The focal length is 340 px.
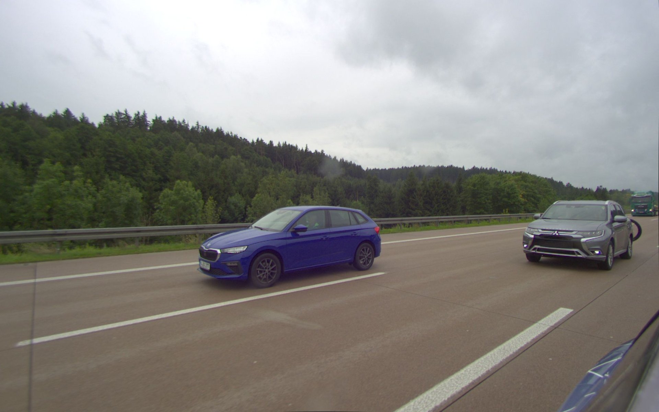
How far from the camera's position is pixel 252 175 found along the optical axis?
53.7m

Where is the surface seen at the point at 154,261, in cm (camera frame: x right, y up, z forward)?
(-429, -143, 859)

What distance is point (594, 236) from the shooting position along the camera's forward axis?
7871 millimetres

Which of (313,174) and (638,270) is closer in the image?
(638,270)

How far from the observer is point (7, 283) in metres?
6.39

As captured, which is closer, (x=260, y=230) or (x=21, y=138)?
(x=260, y=230)

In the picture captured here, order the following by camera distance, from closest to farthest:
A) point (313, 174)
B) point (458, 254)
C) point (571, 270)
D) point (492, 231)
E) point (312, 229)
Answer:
point (312, 229) < point (571, 270) < point (458, 254) < point (492, 231) < point (313, 174)

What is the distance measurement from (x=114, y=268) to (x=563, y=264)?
10695mm

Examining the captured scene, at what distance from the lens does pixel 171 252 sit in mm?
10506

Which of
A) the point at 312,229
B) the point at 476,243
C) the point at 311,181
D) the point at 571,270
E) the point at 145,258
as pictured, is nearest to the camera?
the point at 312,229

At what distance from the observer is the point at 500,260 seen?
902cm

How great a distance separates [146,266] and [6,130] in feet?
295

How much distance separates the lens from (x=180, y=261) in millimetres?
8856

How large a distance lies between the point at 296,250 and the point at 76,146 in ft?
304

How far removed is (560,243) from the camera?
27.4 ft

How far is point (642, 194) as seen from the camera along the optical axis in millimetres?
52142

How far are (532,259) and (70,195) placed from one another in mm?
32723

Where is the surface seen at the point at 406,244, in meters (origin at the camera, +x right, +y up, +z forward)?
(2.99, -1.52, 12.51)

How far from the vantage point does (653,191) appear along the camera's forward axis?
2024 inches

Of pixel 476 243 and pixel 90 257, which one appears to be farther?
pixel 476 243

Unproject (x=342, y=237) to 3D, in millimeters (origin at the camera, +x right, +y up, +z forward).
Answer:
(382, -739, 7377)

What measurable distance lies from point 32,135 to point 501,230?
9531 cm

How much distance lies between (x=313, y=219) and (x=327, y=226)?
43 cm
